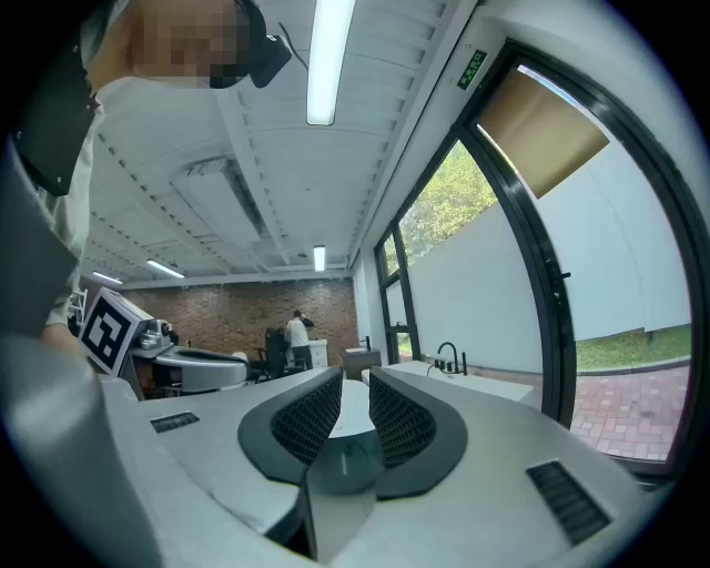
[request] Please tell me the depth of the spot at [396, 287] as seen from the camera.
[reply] Somewhere near 3376 millimeters.
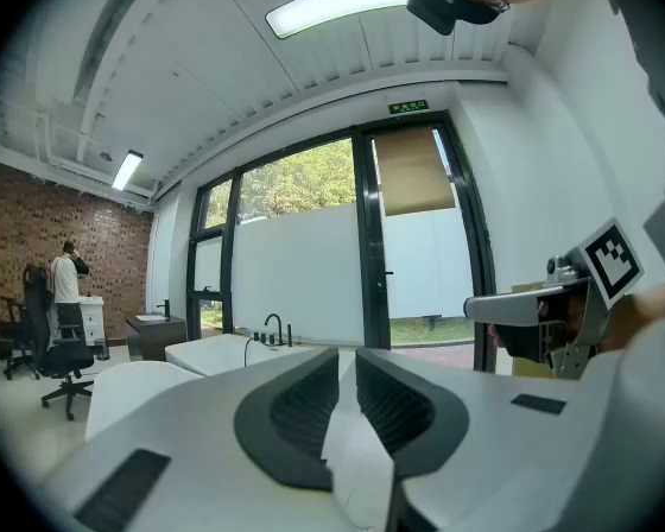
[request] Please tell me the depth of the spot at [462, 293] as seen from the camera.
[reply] Somewhere near 1444 millimeters.
